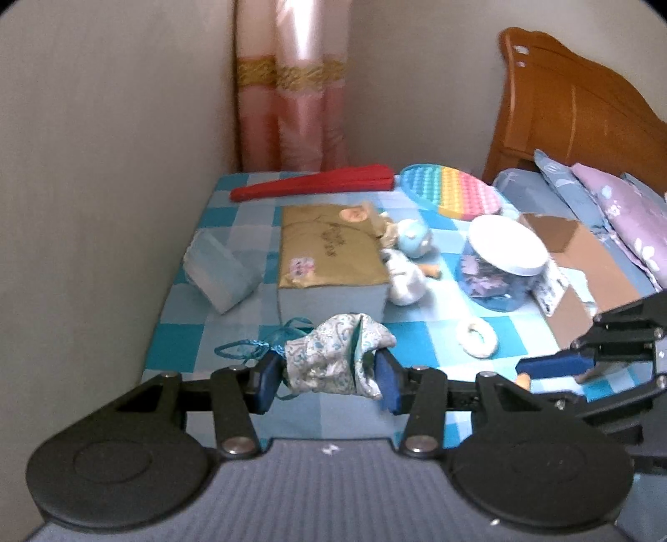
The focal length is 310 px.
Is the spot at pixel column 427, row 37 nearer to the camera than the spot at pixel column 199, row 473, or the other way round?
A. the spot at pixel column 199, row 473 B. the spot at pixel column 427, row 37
A.
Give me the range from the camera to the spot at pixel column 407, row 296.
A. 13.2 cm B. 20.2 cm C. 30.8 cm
C.
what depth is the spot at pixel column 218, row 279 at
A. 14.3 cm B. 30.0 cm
B.
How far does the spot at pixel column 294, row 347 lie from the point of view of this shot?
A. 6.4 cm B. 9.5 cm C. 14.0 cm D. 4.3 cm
C.
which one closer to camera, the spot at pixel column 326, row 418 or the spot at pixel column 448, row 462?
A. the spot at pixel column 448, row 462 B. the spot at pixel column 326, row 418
A.
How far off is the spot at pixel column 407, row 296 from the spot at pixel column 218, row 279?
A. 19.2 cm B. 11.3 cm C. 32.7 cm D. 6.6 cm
A.
